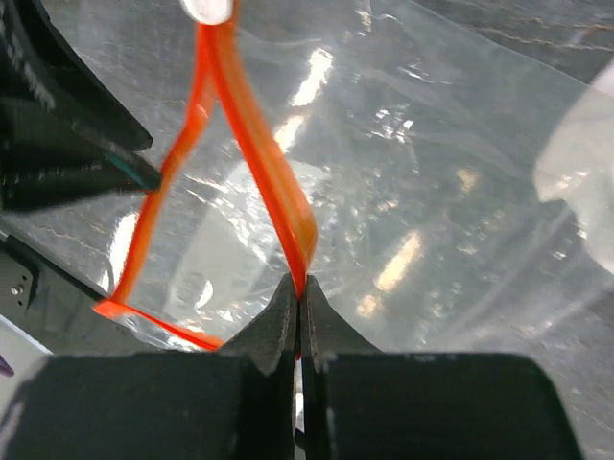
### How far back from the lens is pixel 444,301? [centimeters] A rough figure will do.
27 centimeters

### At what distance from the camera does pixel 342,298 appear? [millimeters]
301 millimeters

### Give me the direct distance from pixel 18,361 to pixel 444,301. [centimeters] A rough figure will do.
53 centimeters

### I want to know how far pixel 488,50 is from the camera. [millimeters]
215 millimeters

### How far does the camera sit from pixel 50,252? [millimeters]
399 millimeters

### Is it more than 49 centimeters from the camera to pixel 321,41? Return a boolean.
False

